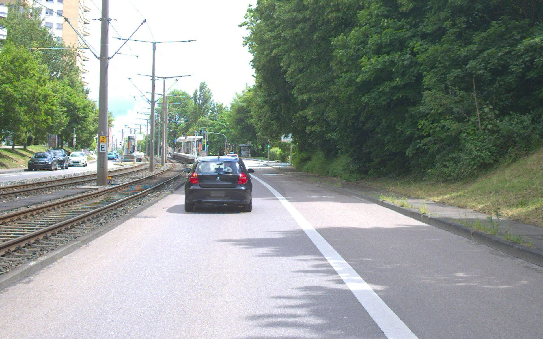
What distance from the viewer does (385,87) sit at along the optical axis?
122 feet

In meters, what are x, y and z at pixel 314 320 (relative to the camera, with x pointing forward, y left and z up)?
(8.91, -0.41, -1.41)

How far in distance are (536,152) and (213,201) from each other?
12.2 meters

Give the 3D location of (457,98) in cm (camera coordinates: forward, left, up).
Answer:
(3239, -627, 225)

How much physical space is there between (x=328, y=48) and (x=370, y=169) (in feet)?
20.8

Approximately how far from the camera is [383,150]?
42.7 meters

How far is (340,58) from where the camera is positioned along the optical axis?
44457 mm

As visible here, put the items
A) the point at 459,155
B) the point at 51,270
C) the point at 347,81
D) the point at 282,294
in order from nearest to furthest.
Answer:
1. the point at 282,294
2. the point at 51,270
3. the point at 459,155
4. the point at 347,81

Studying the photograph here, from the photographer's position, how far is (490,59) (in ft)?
104

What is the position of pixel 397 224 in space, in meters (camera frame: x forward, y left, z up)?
(21.33, -2.81, -1.27)

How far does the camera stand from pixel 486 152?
30.5 meters

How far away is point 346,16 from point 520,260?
2694 centimetres

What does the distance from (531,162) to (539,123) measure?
117 inches

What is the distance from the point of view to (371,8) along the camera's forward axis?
4533 centimetres

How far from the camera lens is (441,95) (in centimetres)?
3365

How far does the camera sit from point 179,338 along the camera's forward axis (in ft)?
26.5

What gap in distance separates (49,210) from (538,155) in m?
15.1

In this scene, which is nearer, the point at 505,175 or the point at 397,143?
the point at 505,175

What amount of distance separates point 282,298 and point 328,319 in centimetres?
133

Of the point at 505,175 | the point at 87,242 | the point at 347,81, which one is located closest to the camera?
the point at 87,242

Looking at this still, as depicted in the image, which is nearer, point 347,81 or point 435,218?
point 435,218

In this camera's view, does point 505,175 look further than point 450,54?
No

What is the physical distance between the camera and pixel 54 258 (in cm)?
1298
